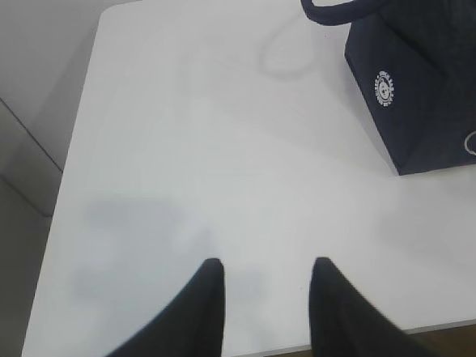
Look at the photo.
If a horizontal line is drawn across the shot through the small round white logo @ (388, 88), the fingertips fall below it.
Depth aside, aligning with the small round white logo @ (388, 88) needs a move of 0.113 m right and 0.024 m up.
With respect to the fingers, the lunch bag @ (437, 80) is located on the right.
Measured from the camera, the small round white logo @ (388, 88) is 0.363 m away.
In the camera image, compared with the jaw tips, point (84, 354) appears lower.
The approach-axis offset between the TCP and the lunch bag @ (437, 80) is 0.210 m.
